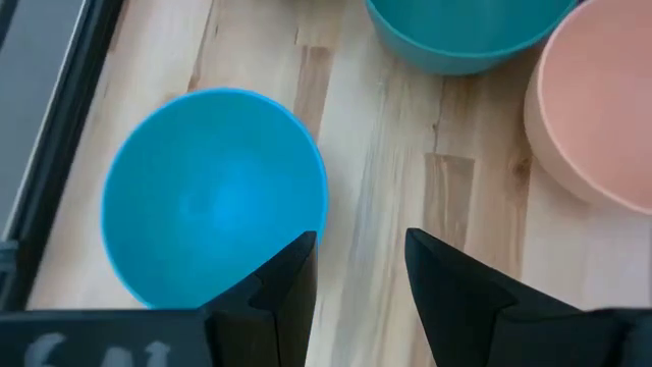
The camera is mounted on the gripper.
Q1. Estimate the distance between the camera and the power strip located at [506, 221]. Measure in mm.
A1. I can't see the power strip here.

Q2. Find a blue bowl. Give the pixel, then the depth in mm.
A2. [213, 195], 274 mm

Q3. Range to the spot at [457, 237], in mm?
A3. approx. 258 mm

